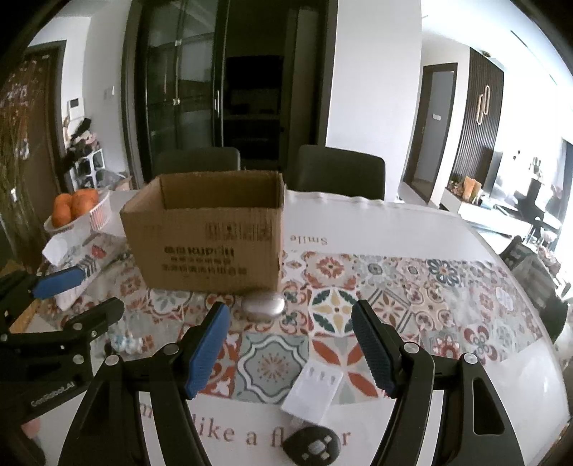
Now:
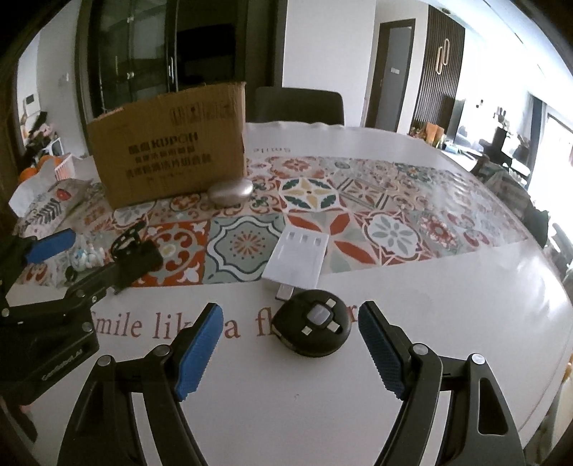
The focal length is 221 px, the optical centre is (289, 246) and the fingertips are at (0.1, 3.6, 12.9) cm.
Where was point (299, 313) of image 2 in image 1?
[303, 443]
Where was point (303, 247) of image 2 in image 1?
[318, 386]
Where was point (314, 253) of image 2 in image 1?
[327, 391]
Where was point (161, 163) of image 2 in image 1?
[197, 267]
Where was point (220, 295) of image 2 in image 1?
[245, 410]
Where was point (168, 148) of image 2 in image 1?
[204, 257]
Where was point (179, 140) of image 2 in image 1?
[216, 252]
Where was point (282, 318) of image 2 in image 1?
[290, 444]
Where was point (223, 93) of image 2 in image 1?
[261, 217]
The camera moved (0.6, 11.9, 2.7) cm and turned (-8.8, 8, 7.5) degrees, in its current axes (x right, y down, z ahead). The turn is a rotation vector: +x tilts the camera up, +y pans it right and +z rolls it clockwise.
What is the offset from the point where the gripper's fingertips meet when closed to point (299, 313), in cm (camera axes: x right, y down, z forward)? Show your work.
In image 1: (303, 443)
Lens distortion: too large to triangulate
Estimated depth ≈ 15.4 cm
Right of the camera = (x − centre x) × depth ÷ focal length = (299 − 289) × 15.4 ÷ 221 = 0.7 cm
Down from the camera = (y − centre y) × depth ÷ focal length = (313 − 246) × 15.4 ÷ 221 = 4.7 cm
From the fingertips = (right, down, depth) − fingertips = (0.7, 4.7, 15.4) − (0.1, 3.6, 12.9) = (0.6, 1.1, 2.5) cm
Would the fingertips close on that exact spot? no
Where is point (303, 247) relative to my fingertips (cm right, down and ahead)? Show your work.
In image 1: (318, 386)
Lens distortion: too large to triangulate
Estimated depth ≈ 21.3 cm
Right of the camera = (x − centre x) × depth ÷ focal length = (303 − 289) × 21.3 ÷ 221 = 1.3 cm
Down from the camera = (y − centre y) × depth ÷ focal length = (247 − 246) × 21.3 ÷ 221 = 0.1 cm
From the fingertips = (right, down, depth) − fingertips = (1.3, 0.1, 21.3) − (0.1, 3.6, 12.9) = (1.2, -3.5, 8.4) cm
Would the fingertips close on that exact spot? no
